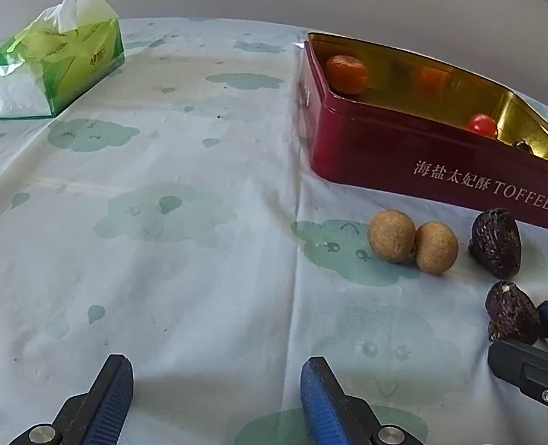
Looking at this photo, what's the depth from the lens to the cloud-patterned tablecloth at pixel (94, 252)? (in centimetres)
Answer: 15.2 cm
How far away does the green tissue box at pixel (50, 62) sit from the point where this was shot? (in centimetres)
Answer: 23.0 cm
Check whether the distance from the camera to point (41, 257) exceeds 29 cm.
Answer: nope
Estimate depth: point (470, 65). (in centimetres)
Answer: 61.8 cm
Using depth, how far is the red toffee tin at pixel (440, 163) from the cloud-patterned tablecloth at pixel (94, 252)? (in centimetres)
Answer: 19.4 cm
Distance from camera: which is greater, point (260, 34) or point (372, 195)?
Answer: point (260, 34)
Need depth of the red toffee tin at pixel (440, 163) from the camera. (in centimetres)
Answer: 20.2 cm
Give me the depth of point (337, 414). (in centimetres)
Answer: 8.3 cm
